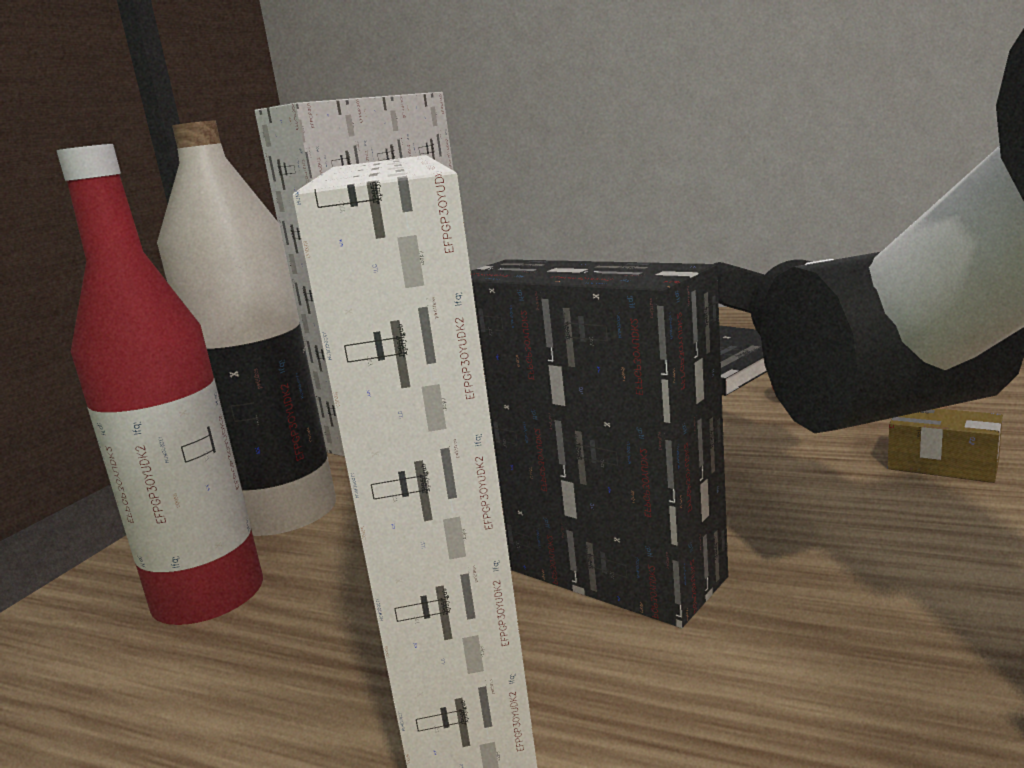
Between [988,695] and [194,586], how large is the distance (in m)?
0.46

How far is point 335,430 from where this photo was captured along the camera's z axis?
0.76 m

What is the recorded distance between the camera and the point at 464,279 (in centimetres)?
27.5

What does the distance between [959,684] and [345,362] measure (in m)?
0.34

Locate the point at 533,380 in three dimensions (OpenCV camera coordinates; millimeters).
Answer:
(13, -2, 470)

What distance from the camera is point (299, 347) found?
2.037 ft

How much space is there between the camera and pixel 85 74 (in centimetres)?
280.4

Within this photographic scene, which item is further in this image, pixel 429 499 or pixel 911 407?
pixel 911 407

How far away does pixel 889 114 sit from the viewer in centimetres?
264.0

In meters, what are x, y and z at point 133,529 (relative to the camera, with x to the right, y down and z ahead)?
(-0.240, 0.092, 0.507)

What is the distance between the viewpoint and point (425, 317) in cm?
27.7

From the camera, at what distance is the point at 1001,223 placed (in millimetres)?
313

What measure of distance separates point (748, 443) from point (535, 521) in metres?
0.26

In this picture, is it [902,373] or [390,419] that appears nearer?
[390,419]

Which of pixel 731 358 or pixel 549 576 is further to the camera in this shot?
pixel 731 358

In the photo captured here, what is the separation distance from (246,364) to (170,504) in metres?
0.13

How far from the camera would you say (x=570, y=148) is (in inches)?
123.83
